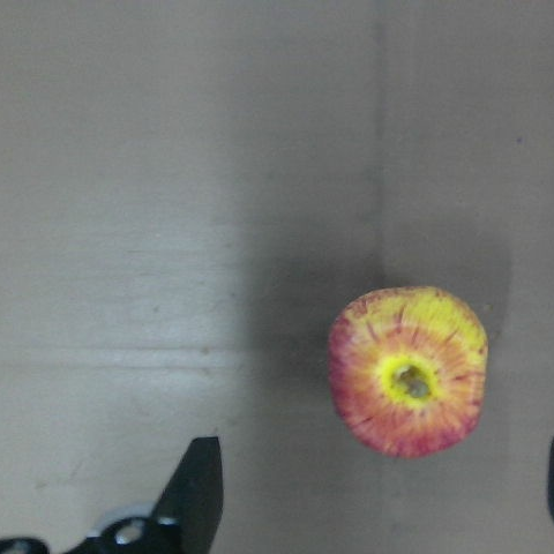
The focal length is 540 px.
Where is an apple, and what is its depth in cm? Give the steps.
Position in the image: (407, 345)
Opposite edges: (408, 287), (408, 457)
Size in the image = 457 - 287 = 170 px
Physical size ≈ 6.4 cm
Depth = focal length * physical size / size in the image = 540 * 6.4 / 170 = 20.3 cm
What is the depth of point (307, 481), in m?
0.273
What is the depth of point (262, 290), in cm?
25.8
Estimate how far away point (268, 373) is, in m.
0.265
